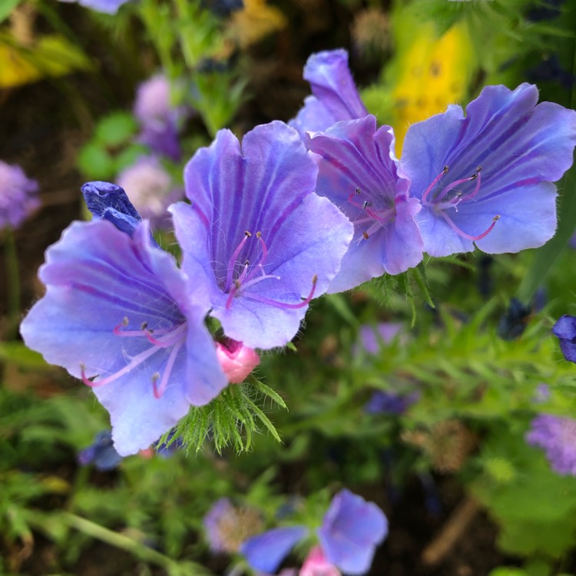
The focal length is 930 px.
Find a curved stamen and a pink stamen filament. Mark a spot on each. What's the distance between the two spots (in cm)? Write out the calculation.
Curved stamen: pixel (284, 304), depth ≈ 10.4 cm
Pink stamen filament: pixel (143, 355), depth ≈ 10.4 cm
Gap across the image ≈ 1.7 cm
Depth gap = 10.4 − 10.4 = 0.0 cm
Straight-line distance = √(gap across the image² + depth gap²) = √(1.7² + 0.0²) = 1.7 cm
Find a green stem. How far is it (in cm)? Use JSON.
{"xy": [11, 282], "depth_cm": 24.8}
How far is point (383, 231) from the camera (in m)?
0.112
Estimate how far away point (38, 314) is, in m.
0.099
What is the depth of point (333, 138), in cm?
10.4
